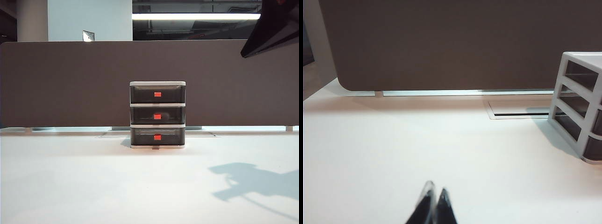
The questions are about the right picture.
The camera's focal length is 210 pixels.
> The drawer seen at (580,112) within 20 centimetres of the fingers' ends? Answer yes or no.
No
